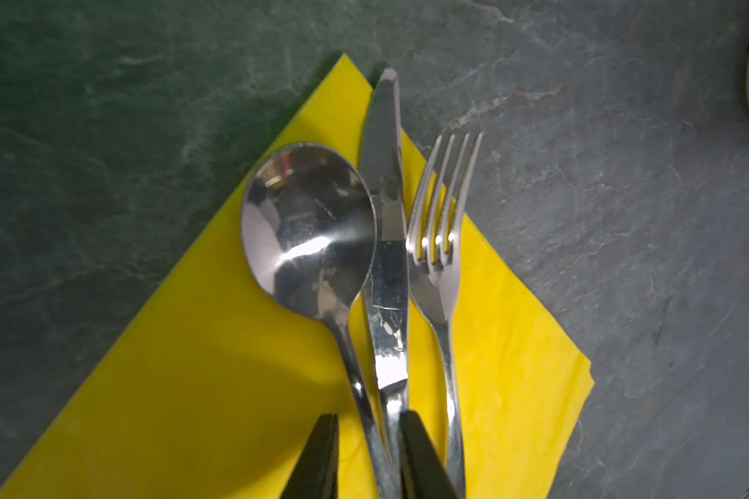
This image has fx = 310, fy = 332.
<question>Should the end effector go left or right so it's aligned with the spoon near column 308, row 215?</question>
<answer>left</answer>
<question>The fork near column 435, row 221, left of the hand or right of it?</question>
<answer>right</answer>
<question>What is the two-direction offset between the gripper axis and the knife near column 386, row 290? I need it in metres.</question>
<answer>right by 0.009, up by 0.033</answer>
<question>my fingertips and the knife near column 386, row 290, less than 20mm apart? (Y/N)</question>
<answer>N</answer>
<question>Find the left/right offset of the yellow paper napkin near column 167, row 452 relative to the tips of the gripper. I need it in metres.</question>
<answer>left by 0.051</answer>
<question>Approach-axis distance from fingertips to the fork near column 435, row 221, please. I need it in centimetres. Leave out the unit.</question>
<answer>3.9</answer>
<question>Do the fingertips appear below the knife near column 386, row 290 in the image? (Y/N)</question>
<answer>Y</answer>
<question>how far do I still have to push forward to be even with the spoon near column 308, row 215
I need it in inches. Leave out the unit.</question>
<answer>0.5</answer>
